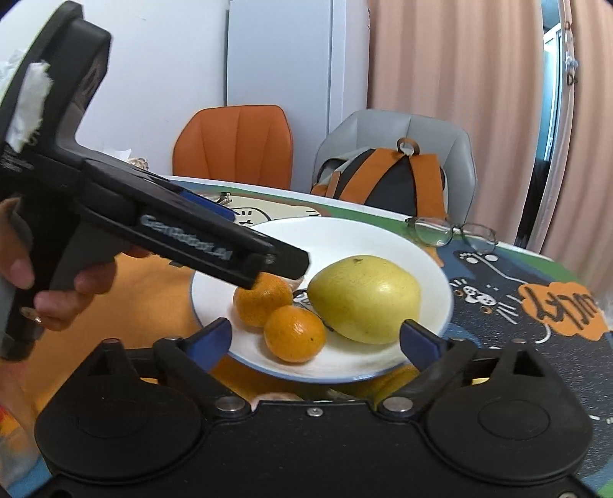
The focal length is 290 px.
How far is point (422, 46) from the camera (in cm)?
106.2
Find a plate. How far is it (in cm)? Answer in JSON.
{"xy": [330, 239], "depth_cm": 30.0}
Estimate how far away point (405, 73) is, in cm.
116.9
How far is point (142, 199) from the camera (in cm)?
8.4
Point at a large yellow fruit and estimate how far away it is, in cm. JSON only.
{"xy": [364, 296], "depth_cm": 17.8}
